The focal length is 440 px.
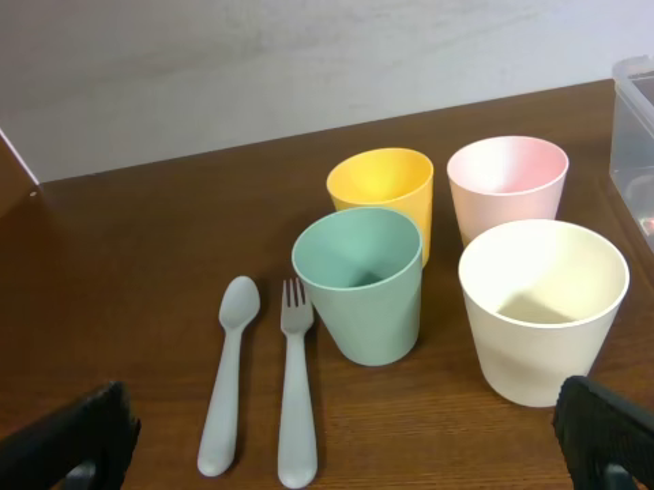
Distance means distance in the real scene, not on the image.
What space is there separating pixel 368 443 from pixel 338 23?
1.582 feet

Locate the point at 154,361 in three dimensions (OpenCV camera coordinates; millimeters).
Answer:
(-132, 90, 347)

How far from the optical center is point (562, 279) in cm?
24.2

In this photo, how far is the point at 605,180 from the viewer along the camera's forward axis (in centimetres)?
38.6

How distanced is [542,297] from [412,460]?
0.120 meters

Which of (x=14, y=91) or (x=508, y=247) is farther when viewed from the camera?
(x=14, y=91)

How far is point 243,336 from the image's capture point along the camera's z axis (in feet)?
1.128

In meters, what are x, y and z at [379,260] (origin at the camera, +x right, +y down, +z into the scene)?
(0.037, 0.011, 0.307)

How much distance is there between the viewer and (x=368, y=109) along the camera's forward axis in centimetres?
60.1

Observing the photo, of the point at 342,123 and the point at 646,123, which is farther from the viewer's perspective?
the point at 342,123

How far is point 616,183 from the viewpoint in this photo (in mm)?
369

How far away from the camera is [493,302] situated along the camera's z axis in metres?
0.259

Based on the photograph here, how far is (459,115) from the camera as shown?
56.2 cm

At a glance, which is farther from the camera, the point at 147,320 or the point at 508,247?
the point at 147,320

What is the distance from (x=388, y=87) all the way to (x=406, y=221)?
1.209ft

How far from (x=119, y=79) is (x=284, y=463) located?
0.562 m

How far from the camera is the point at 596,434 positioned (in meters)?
0.078

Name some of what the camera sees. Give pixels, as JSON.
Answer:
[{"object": "cups", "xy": [383, 278]}]
